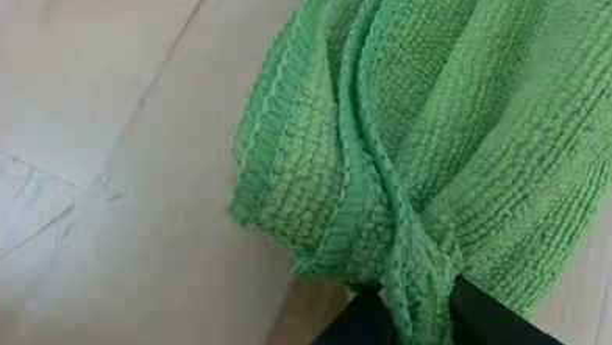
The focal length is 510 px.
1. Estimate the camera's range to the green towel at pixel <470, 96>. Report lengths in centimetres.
Roughly 11.3 centimetres.
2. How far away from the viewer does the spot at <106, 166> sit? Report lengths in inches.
It's 4.2 inches away.
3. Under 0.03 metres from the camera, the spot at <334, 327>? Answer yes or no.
no
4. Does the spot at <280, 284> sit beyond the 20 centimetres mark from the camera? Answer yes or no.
no
